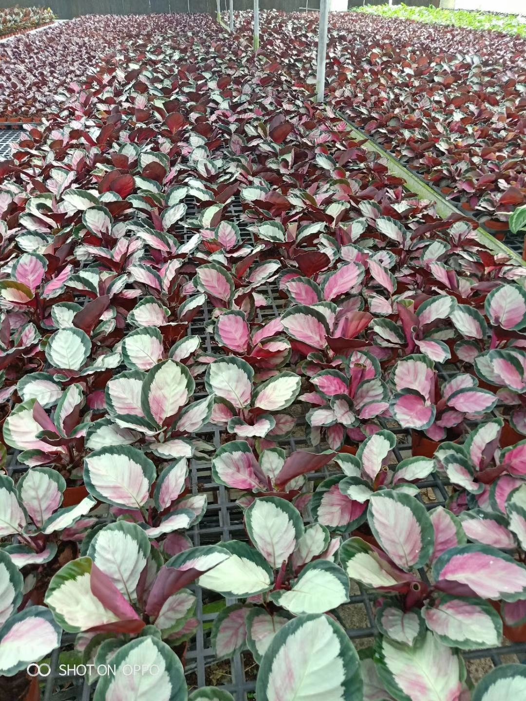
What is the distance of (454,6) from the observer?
574 inches

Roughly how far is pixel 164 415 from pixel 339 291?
1.68 feet

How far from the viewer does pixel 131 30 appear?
7.03m

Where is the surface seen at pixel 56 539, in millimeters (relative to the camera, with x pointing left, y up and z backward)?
(314, -287, -694)

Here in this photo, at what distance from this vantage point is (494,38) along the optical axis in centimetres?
610

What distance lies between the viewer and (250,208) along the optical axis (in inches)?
61.7

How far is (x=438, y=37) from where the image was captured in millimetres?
6012

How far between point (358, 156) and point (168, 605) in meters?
1.88

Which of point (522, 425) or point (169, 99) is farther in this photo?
point (169, 99)

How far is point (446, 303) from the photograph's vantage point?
3.27 ft

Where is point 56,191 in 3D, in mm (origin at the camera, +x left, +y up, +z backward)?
(725, 559, -1606)

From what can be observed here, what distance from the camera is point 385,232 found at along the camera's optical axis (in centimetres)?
132

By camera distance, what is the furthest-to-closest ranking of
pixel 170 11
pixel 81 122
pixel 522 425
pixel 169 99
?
1. pixel 170 11
2. pixel 169 99
3. pixel 81 122
4. pixel 522 425

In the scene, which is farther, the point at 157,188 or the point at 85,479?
the point at 157,188

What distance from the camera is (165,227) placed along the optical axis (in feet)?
4.58

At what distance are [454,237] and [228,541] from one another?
1153mm

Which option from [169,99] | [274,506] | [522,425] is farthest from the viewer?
[169,99]

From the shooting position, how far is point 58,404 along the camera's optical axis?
823 millimetres

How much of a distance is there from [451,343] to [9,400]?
39.7 inches

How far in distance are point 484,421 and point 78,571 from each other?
80cm

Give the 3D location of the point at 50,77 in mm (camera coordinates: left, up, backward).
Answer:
(1849, 2379, -3975)

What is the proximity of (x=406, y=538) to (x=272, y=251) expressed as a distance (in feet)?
3.28
